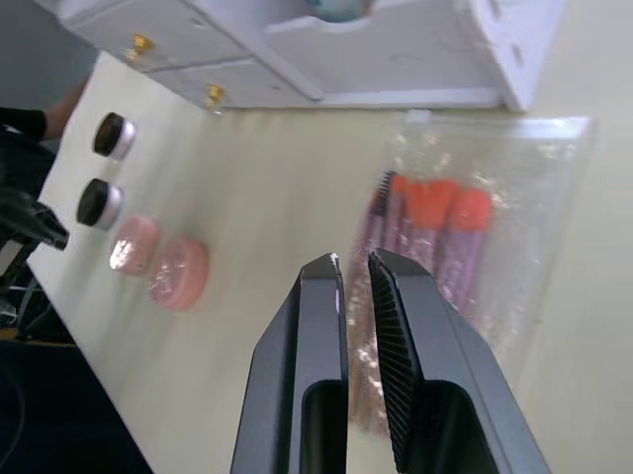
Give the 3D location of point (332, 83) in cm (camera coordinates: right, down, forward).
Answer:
(0.9, -8.0, 20.5)

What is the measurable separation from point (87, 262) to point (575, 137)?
0.456 meters

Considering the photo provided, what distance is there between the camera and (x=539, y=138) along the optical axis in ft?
0.489

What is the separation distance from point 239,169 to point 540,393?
0.227 m

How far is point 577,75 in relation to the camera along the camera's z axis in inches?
5.76

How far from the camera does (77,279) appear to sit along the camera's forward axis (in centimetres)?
42.9

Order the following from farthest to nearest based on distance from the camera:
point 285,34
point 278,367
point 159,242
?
1. point 159,242
2. point 285,34
3. point 278,367

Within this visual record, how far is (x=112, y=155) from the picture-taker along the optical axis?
1.465 ft

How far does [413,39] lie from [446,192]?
0.063 metres

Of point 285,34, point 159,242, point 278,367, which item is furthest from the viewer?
point 159,242

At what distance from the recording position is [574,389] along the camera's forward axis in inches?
4.71

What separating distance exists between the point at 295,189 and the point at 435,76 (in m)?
0.106

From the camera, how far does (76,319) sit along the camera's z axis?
398 millimetres

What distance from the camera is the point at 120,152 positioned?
44.7 cm

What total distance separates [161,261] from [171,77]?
134 mm

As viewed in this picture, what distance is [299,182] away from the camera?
0.235m

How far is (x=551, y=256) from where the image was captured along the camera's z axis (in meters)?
0.135

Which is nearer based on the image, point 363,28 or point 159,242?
point 363,28

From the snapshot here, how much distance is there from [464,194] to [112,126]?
42.2 centimetres

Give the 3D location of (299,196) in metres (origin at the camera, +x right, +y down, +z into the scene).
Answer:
(-0.010, -0.022, 0.232)

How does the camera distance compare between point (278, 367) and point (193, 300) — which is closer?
point (278, 367)

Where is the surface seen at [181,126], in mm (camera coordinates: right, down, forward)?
(-131, -103, 374)

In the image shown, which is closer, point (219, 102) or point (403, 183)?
point (403, 183)
